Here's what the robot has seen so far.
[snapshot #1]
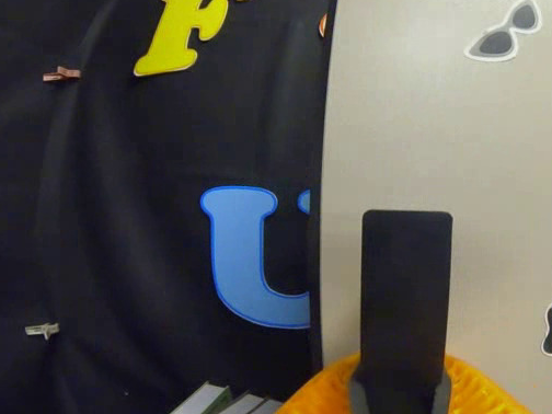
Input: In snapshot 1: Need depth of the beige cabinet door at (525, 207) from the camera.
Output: Around 13.8 cm
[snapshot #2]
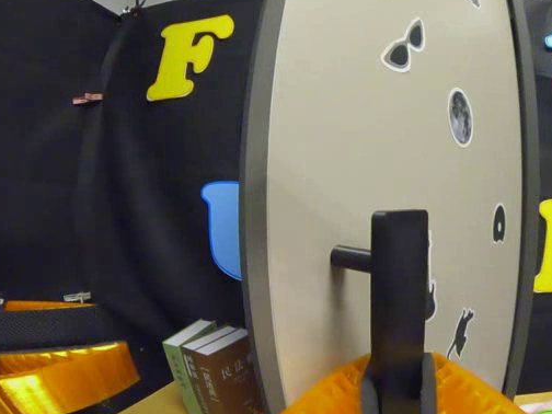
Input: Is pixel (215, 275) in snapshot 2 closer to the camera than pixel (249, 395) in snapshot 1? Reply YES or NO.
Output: NO
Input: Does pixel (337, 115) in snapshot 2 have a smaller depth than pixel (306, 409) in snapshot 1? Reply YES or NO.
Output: NO
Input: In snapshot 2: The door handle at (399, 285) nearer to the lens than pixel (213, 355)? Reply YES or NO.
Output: YES
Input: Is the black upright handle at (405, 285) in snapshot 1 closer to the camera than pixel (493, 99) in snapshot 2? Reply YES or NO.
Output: YES
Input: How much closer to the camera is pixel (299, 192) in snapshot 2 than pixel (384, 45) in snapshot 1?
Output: 3.0 cm
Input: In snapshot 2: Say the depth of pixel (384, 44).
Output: Around 16.6 cm
